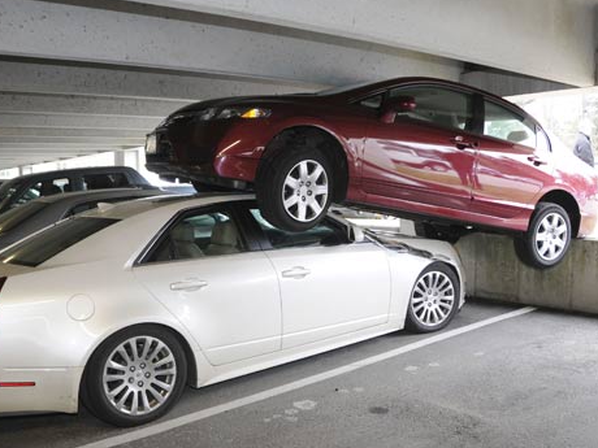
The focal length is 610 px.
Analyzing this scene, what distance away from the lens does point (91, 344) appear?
3.91 metres

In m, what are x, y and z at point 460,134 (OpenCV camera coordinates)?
(1.61, -0.89, 6.08)

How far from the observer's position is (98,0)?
21.6 feet

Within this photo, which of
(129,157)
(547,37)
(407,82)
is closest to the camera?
(407,82)

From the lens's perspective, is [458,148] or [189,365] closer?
[189,365]

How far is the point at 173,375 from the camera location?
4289 millimetres

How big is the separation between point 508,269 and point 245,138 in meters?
4.69

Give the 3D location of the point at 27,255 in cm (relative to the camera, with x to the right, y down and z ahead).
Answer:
(-194, 22, 437)

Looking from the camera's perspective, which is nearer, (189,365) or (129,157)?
(189,365)

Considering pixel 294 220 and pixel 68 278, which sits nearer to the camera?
pixel 68 278

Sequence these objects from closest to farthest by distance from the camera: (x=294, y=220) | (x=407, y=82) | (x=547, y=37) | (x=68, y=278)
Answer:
1. (x=68, y=278)
2. (x=294, y=220)
3. (x=407, y=82)
4. (x=547, y=37)

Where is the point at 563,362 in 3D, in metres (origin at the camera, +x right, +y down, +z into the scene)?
(2.36, 1.24, 5.40)

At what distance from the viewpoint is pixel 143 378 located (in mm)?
4173

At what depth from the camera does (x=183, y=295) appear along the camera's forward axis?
4.32 metres

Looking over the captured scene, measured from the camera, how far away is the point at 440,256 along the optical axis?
6.27 m

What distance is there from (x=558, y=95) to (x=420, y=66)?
2396 millimetres

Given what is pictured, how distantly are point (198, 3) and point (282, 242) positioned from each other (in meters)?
2.07

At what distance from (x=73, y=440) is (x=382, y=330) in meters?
2.89

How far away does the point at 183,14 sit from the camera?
283 inches

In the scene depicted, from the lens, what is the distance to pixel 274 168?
4.84 meters

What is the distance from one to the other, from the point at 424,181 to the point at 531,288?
2992 millimetres

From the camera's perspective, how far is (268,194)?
4801 millimetres

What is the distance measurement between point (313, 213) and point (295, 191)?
0.27 metres
